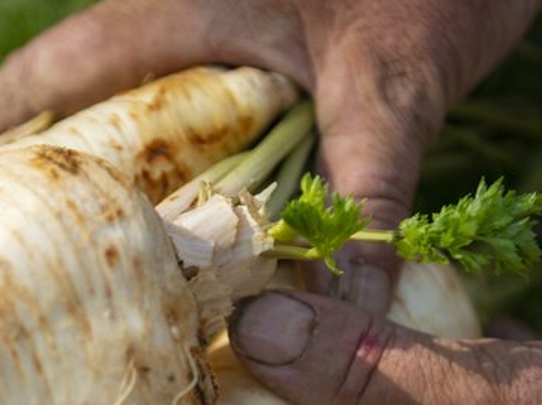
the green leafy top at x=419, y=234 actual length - 66 mm
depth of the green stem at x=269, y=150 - 484 mm
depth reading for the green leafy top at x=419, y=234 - 423 mm
